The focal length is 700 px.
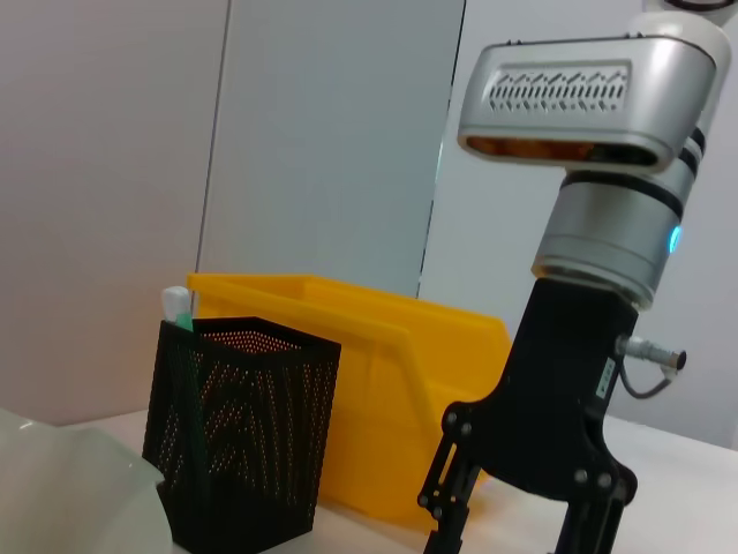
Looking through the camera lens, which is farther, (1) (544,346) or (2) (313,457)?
(2) (313,457)

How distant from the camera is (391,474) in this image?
415 millimetres

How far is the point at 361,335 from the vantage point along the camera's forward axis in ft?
1.363

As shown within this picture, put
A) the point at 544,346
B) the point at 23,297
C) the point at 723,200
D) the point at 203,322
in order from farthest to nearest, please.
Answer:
1. the point at 723,200
2. the point at 23,297
3. the point at 203,322
4. the point at 544,346

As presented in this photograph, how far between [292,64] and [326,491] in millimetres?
387

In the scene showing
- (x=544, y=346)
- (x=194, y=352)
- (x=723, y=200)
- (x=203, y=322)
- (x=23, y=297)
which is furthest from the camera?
(x=723, y=200)

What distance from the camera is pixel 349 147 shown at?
0.743 metres

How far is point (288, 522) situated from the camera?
1.264 feet

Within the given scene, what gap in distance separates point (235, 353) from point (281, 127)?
13.88 inches

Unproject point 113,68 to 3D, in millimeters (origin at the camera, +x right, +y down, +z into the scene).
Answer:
(-171, -146, 490)

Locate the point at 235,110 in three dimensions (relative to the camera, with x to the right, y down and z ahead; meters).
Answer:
(-0.105, -0.143, 0.594)

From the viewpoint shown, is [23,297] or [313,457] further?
[23,297]

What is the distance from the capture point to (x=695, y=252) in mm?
837

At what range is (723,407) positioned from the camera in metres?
0.837

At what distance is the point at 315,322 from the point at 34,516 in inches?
7.17

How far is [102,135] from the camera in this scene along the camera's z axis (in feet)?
1.611

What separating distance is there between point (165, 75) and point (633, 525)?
465 millimetres

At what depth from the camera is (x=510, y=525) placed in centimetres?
45.5

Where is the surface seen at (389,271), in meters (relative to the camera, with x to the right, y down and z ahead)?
(0.035, -0.011, 0.863)

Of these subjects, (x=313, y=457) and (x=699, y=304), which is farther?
(x=699, y=304)

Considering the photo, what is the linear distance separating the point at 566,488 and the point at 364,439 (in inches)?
7.31

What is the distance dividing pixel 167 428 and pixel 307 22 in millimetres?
428

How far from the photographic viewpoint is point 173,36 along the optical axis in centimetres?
52.7
